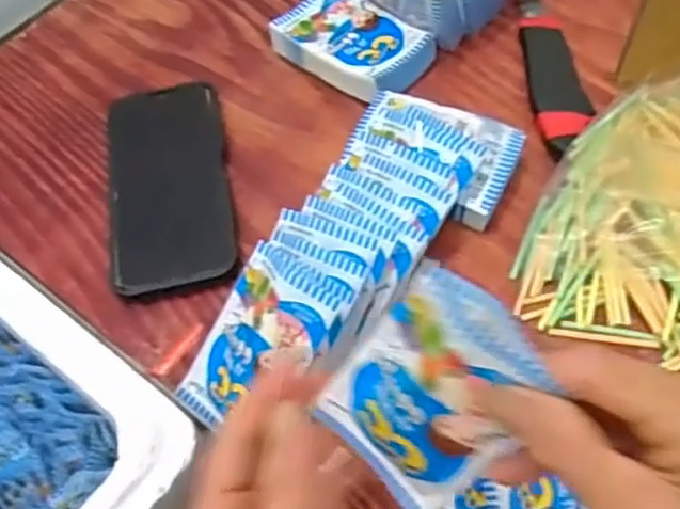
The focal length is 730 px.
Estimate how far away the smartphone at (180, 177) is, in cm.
49.3
